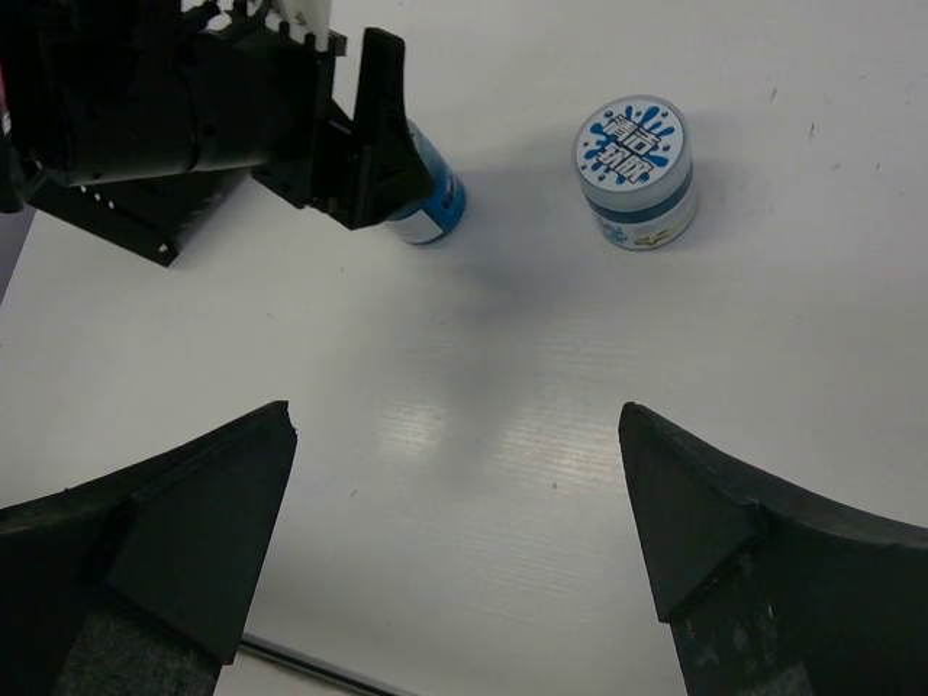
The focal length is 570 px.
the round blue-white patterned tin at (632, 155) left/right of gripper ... right
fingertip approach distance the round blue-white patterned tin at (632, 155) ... 19.5 cm
